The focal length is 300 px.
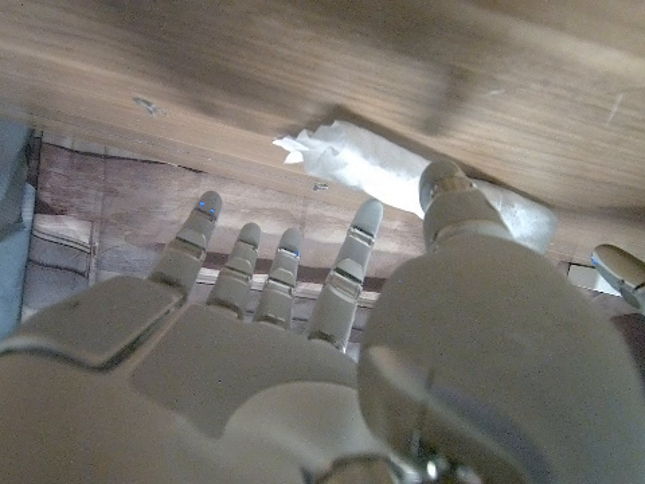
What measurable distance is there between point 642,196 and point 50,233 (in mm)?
888

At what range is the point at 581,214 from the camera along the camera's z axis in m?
0.241

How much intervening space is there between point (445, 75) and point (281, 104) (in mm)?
77

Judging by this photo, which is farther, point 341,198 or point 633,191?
point 341,198

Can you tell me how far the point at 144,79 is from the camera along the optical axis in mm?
152

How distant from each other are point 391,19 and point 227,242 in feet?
2.098

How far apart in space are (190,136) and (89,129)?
24.4cm

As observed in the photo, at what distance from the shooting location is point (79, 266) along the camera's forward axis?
647mm

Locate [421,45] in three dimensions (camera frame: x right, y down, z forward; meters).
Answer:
(0.025, -0.047, 0.083)

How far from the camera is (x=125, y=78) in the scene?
15.6 cm

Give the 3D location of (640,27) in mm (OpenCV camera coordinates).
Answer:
(61, -38, 66)

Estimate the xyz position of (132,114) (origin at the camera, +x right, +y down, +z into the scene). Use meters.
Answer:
(-0.162, -0.100, 0.241)

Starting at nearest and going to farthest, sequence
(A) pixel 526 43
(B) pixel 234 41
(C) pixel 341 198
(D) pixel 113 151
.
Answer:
(A) pixel 526 43
(B) pixel 234 41
(C) pixel 341 198
(D) pixel 113 151

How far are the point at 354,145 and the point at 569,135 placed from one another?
77 millimetres

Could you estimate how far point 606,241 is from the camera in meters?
0.329

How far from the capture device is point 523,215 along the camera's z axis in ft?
0.683

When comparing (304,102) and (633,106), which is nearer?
(633,106)

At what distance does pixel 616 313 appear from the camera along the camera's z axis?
33.01 inches

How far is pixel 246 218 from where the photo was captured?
672mm

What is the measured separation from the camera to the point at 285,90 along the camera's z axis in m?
0.128

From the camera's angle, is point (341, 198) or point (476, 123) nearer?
point (476, 123)

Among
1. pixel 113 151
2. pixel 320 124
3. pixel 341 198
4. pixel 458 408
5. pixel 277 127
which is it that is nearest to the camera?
pixel 458 408

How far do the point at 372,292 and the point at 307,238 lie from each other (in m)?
0.194
